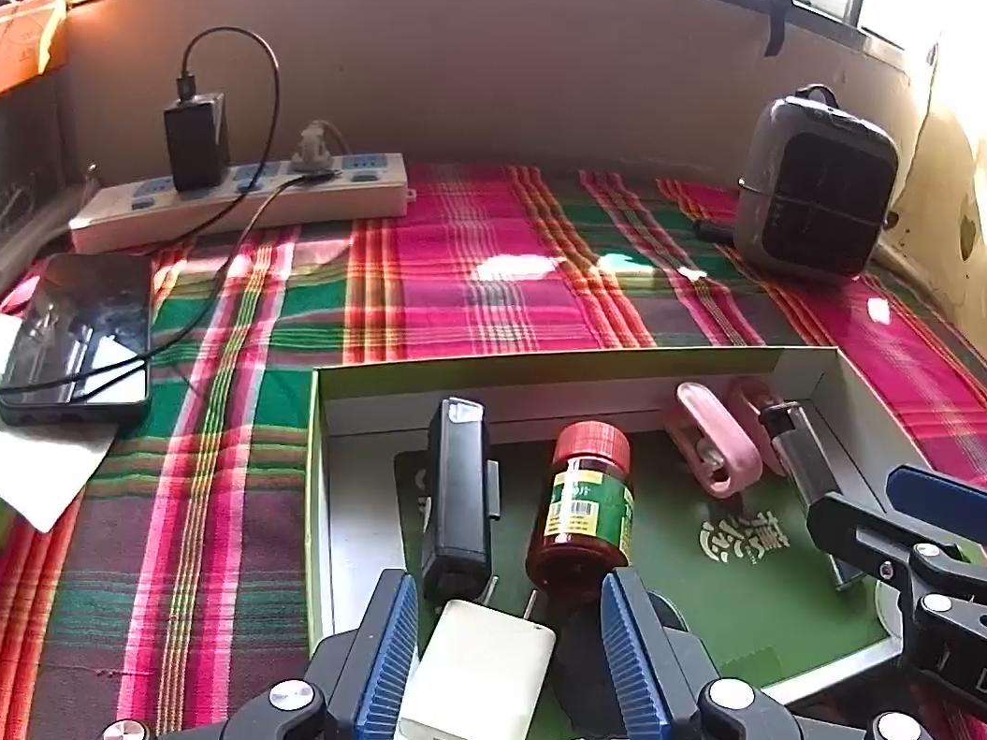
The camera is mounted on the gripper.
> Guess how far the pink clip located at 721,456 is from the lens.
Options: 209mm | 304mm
209mm
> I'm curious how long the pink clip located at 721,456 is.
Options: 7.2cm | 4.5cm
4.5cm
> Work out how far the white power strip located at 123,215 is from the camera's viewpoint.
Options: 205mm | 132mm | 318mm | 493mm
318mm
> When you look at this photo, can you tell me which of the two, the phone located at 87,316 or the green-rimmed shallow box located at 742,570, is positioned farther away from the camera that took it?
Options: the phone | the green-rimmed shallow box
the phone
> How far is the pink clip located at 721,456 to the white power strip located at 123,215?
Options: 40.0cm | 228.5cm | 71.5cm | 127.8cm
40.0cm
